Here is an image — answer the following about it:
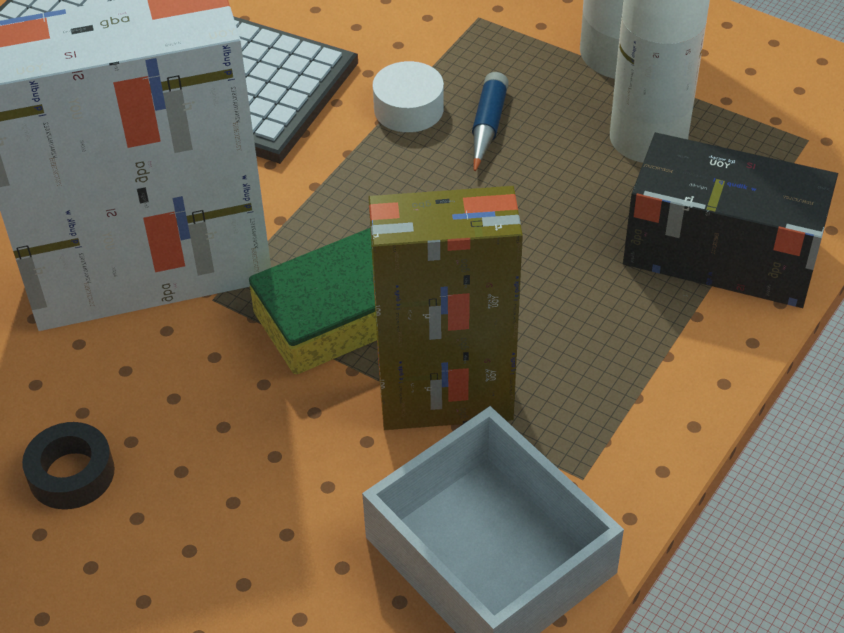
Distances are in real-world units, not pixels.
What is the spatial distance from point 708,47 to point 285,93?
0.348 m

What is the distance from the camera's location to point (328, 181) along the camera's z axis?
1.145 meters

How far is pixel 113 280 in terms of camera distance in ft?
3.393

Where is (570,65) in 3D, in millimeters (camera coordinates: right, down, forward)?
(120, -203, 1228)

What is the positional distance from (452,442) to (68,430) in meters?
0.249

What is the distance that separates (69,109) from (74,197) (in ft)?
0.239

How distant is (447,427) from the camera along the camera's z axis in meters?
0.993

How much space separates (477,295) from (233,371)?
211 mm

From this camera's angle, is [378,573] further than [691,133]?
No

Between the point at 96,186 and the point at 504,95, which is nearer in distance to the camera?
the point at 96,186

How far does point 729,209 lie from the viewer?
1018 millimetres

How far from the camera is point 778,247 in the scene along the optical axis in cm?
101.9

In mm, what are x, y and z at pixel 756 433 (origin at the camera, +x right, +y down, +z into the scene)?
(473, 166, 2149)

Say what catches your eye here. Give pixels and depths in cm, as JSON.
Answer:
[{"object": "tray", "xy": [491, 530], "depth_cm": 93.6}, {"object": "box", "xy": [446, 304], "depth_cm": 90.2}]

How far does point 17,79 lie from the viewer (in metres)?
0.893

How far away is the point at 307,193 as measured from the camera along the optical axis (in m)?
1.137

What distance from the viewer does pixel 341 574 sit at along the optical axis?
36.26 inches

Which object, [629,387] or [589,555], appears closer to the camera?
[589,555]
